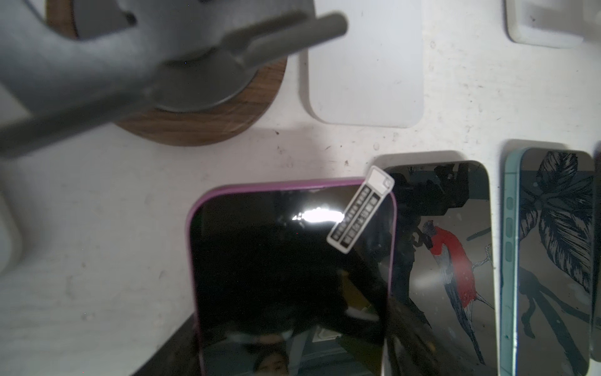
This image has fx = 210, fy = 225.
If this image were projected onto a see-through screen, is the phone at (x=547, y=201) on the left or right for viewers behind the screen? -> left
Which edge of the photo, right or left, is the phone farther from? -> left
